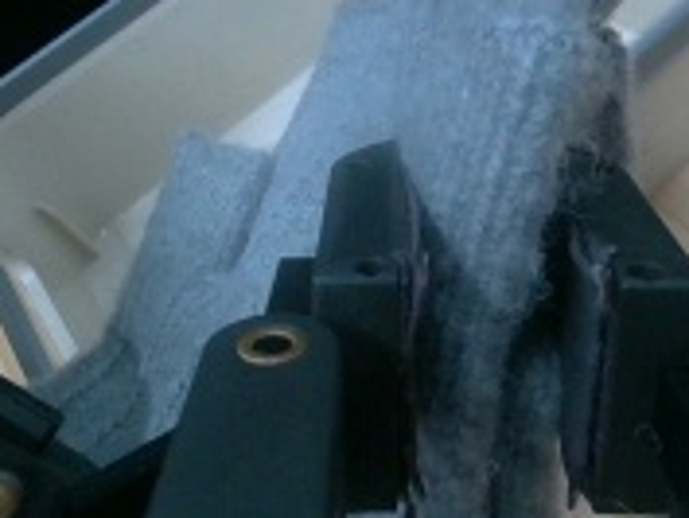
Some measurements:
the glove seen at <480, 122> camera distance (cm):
9.0
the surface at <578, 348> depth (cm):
8.3
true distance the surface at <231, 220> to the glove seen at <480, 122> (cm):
8.9
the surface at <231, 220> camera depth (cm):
17.1
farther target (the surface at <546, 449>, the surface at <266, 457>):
surface at <546, 449>
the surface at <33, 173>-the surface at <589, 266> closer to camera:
surface at <589, 266>
